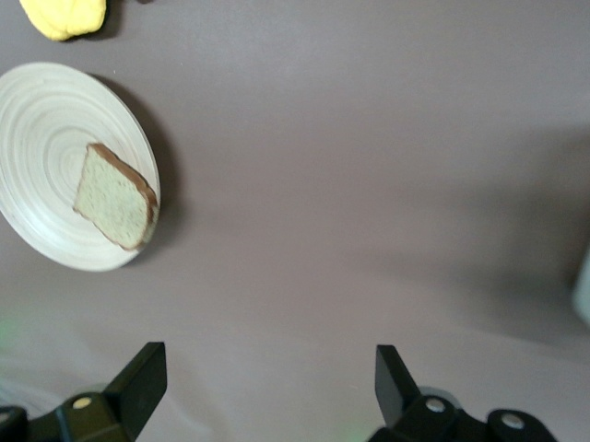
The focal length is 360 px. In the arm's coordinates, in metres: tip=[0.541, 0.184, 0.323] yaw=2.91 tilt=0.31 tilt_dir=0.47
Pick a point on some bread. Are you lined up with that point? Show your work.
Bread: pixel (115, 198)
Where the gripper would land: (345, 192)
Error right in the picture ≈ -0.320 m
Error up in the picture ≈ -0.013 m
Picture right, in the arm's axes = (cos(yaw), sin(yaw)) = (cos(2.91), sin(2.91)) = (-0.973, 0.230)
Picture up, in the arm's axes = (-sin(yaw), cos(yaw)) = (-0.230, -0.973)
Move = error right × picture right + error up × picture up = -0.320 × (-0.973, 0.230) + (-0.013) × (-0.230, -0.973) = (0.314, -0.061) m
New position = tip + move = (0.541, 0.184) + (0.314, -0.061) = (0.855, 0.123) m
Length of the move = √(0.314² + (-0.061)²) = 0.320 m
Lined up (within 0.02 m)? 0.320 ≥ 0.02, so no
